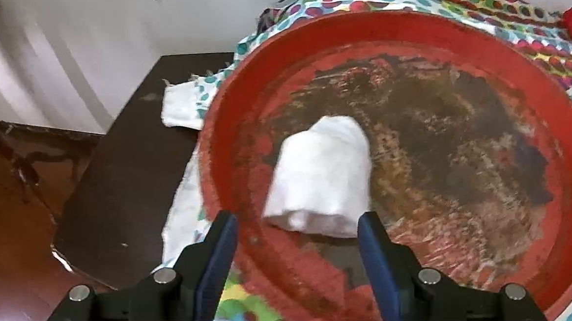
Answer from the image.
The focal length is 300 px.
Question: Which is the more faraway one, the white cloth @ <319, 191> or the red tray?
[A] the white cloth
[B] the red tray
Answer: B

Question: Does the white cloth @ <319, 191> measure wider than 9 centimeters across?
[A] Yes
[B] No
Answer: B

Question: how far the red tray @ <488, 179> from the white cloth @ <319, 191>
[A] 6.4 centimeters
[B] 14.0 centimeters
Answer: B

